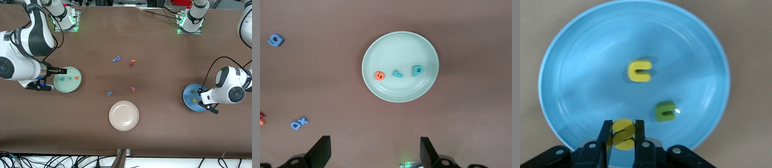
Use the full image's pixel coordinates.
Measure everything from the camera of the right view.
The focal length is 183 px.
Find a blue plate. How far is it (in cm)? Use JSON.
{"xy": [591, 69], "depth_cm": 19.4}
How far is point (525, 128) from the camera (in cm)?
21.8
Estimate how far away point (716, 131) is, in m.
0.24
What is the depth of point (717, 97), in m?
0.20
